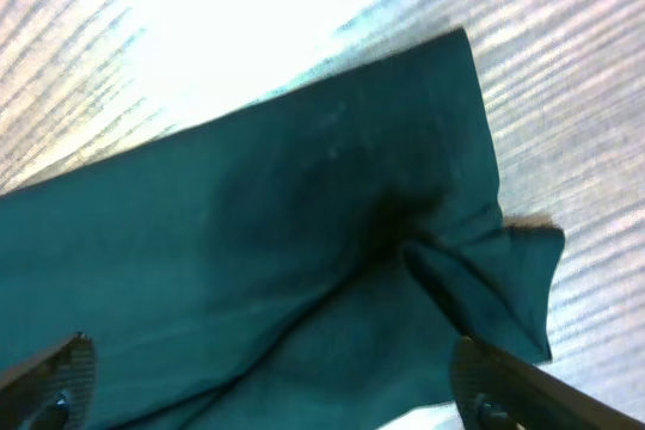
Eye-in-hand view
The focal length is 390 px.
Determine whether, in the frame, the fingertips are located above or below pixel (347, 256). The fingertips appear below pixel (347, 256) in the frame.
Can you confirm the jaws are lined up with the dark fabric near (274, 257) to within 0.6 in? No
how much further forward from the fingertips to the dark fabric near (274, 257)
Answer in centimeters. 10.1 cm in the pointing direction.
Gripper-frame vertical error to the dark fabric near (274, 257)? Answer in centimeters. It's 3.3 cm down.
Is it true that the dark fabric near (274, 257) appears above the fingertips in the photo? Yes.
